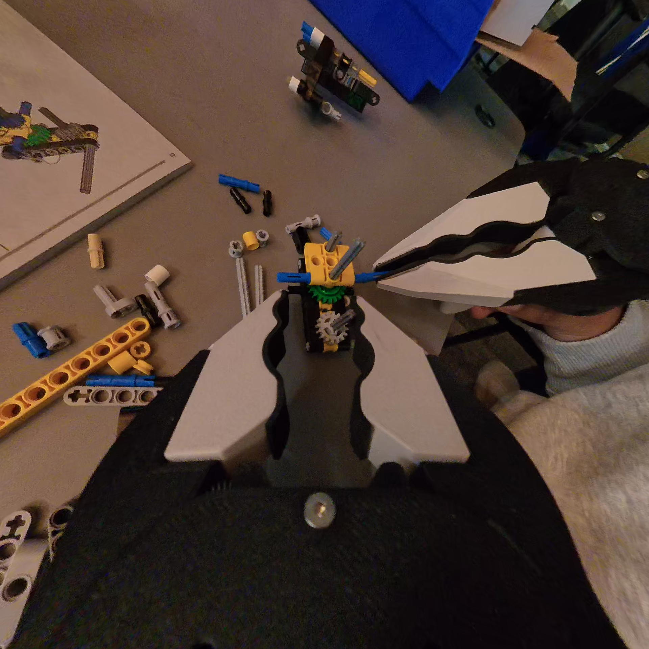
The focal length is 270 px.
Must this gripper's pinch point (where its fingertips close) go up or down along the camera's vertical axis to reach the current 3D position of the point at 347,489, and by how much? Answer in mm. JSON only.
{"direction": "down", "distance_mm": 47}

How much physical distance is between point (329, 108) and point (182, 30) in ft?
0.354

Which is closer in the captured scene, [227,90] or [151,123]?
[151,123]

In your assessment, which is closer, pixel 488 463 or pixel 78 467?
pixel 488 463

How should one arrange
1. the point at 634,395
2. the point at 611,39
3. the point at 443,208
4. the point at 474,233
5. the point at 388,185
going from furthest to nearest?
1. the point at 611,39
2. the point at 443,208
3. the point at 388,185
4. the point at 634,395
5. the point at 474,233

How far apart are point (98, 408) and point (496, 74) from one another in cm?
183.3

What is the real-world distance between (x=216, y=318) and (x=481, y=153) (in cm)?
34.4

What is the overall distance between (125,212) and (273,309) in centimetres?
9.6

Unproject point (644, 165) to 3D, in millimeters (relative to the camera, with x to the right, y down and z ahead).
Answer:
(172, -85, 147)

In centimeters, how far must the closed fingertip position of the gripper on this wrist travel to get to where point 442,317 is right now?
10.8

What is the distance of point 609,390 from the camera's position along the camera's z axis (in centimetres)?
18.2

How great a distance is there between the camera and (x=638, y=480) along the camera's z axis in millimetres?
139

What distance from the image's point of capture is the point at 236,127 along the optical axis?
0.592 feet

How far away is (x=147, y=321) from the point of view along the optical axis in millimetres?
122

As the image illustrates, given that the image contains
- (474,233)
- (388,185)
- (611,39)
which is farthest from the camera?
(611,39)

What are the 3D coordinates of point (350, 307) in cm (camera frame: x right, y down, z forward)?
(1.4, -0.9, 14.2)

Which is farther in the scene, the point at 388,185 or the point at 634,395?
the point at 388,185

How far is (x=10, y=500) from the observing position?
9.6 cm

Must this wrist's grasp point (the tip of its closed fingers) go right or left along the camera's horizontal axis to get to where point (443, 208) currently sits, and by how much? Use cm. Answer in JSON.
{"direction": "right", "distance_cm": 11.0}

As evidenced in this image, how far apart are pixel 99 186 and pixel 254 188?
7.7 centimetres

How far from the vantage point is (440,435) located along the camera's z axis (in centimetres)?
6.8

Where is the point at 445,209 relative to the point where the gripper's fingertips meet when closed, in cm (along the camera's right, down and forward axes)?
(11.2, -9.2, 9.8)

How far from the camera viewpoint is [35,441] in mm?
102

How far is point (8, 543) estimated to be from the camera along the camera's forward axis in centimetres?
9.1

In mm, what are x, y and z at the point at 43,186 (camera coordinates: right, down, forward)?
(-128, -63, 123)

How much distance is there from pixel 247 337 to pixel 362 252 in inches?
4.86

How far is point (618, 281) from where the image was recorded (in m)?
0.130
